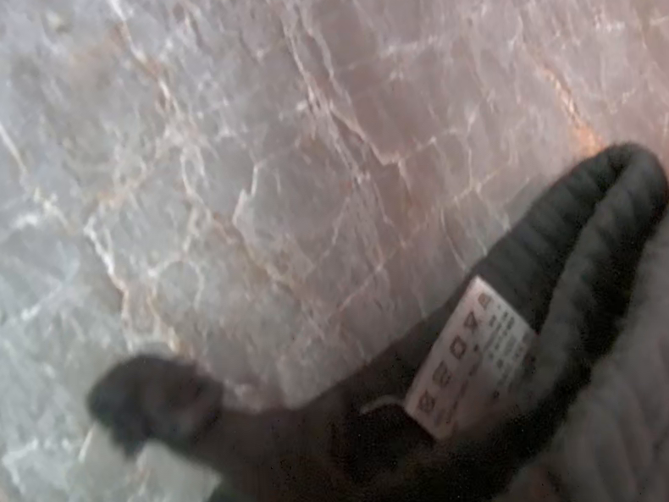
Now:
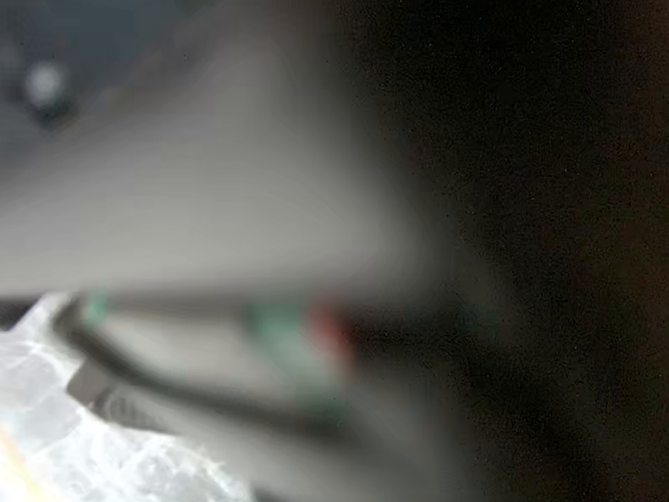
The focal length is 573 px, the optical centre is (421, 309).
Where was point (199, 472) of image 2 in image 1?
[115, 345]
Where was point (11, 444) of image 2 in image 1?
out of view
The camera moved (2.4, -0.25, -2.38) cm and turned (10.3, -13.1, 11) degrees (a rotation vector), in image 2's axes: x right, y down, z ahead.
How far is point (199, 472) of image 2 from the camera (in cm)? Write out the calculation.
In image 1: (115, 345)
Lens distortion: small, but non-square pixels can throw off triangulation
Estimated depth ≈ 12.8 cm
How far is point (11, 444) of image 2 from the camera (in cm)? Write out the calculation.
In image 1: out of view, so can't triangulate
Estimated depth ≈ 11.8 cm
